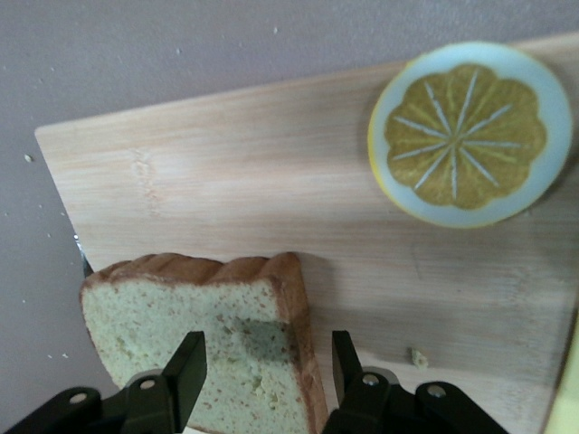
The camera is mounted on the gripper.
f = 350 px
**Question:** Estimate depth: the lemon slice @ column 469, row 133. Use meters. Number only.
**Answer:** 0.109

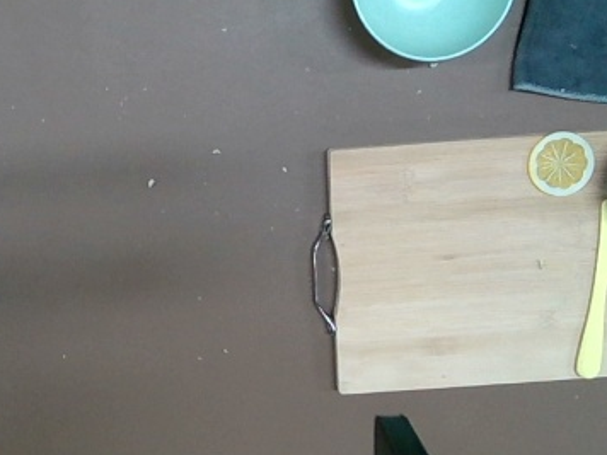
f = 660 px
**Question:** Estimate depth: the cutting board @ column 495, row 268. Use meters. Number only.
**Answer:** 0.636

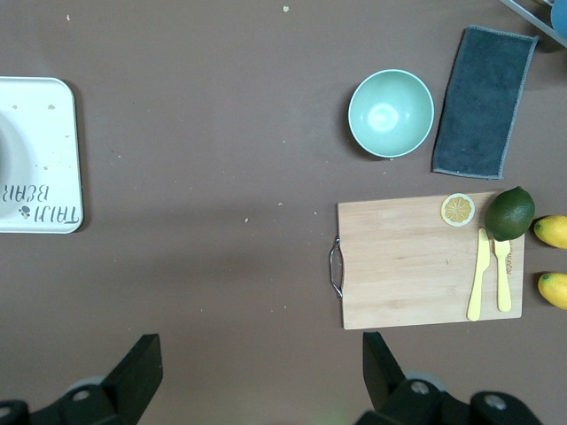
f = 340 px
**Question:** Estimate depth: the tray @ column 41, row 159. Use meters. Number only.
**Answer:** 0.589

